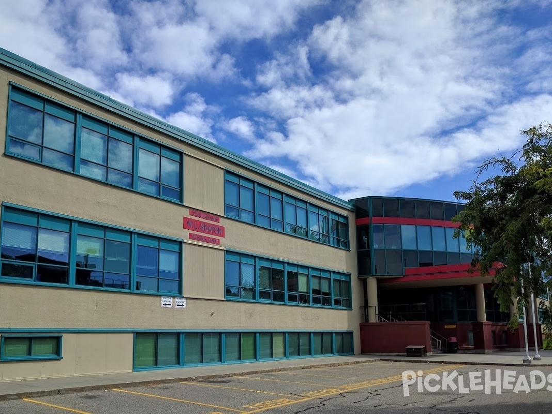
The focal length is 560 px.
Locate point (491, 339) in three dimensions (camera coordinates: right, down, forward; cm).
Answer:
(1393, 854, 3636)

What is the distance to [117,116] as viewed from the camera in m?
20.8

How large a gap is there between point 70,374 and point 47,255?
3787 mm

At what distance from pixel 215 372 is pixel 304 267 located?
39.3 ft

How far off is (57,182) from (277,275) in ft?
44.1

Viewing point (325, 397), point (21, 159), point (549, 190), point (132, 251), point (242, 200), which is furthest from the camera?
point (242, 200)

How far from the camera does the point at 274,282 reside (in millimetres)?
28469

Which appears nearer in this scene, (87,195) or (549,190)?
(549,190)

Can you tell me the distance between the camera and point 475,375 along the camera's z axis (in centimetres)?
2030

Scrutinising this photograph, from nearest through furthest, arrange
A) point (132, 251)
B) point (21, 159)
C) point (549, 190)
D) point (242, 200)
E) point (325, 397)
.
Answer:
point (549, 190)
point (325, 397)
point (21, 159)
point (132, 251)
point (242, 200)

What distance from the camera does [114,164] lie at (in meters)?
20.4

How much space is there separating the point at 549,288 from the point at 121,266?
14004mm

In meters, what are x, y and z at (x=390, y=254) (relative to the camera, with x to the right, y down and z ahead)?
(7.28, 3.03, 35.68)

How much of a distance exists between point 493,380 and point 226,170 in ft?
46.3

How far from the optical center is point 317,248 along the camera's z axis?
32.5 metres

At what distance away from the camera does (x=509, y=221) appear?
12048mm

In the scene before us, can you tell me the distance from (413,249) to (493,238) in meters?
24.0

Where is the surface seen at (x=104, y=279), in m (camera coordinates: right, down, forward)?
(-5.88, 2.50, 19.35)

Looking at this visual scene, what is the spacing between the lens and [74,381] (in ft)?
53.4

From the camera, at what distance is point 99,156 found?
19.9 m

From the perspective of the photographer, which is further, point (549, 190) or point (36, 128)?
point (36, 128)

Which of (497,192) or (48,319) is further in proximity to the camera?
(48,319)

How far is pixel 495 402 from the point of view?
13009mm
